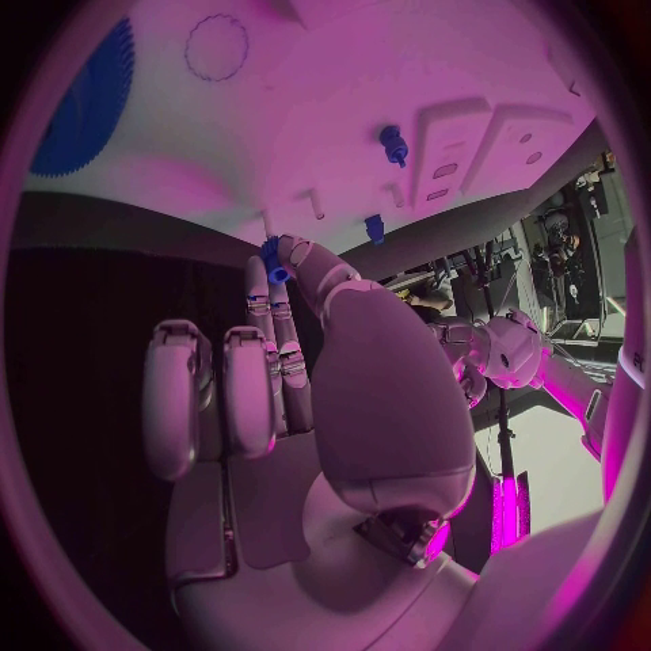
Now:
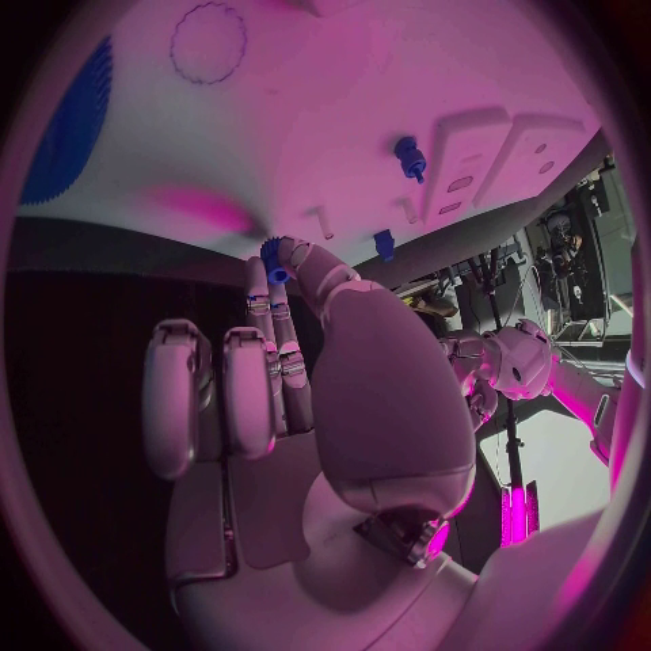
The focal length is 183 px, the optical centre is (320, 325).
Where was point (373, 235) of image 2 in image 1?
[364, 219]
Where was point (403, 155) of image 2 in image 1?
[387, 142]
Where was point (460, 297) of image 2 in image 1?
[455, 290]
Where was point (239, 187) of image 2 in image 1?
[239, 170]
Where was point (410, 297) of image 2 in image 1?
[405, 289]
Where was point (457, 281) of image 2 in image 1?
[453, 274]
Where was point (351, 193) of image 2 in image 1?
[341, 178]
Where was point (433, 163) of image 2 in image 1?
[416, 150]
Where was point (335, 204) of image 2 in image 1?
[326, 187]
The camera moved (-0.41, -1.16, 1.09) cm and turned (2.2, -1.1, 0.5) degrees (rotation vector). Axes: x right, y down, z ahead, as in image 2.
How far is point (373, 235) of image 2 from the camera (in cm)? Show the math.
In image 1: (364, 219)
Lens distortion: too large to triangulate
Depth ≈ 18.3 cm
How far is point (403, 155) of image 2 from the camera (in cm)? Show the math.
In image 1: (387, 142)
Lens distortion: too large to triangulate
Depth ≈ 7.9 cm
